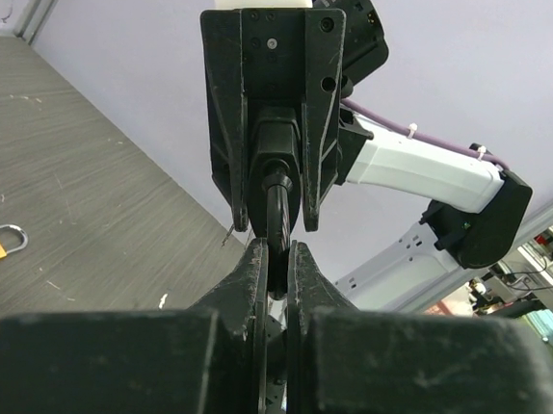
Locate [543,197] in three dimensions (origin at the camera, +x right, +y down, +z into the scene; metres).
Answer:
(0.530, -0.018, 0.736)

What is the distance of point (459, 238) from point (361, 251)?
0.415 m

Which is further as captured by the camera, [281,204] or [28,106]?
[28,106]

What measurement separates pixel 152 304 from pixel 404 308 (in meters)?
0.505

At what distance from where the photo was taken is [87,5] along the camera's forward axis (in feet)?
2.449

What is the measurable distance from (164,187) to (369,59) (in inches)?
21.20

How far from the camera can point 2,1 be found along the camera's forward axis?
694mm

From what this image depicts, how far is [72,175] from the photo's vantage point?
59.4cm

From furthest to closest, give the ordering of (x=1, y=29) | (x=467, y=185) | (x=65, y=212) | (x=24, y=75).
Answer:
(x=1, y=29), (x=24, y=75), (x=65, y=212), (x=467, y=185)

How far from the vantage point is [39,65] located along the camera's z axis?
72.9 cm

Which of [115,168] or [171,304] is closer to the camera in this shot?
[171,304]

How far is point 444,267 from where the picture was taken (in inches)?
18.46

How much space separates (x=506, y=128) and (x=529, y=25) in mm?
176

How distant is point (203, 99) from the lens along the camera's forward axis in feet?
2.552

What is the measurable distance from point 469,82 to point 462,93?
2.2 cm

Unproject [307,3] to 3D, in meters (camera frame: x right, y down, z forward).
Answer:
(0.018, -0.119, 0.219)

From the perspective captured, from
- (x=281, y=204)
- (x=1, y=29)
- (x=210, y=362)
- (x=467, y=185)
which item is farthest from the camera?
(x=1, y=29)

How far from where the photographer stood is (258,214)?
7.22 inches

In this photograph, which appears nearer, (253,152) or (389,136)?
(253,152)

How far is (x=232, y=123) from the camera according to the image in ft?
0.650

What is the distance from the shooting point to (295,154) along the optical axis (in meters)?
0.180

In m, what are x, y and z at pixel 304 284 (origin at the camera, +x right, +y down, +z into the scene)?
(0.007, 0.020, 0.097)

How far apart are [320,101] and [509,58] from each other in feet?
2.088
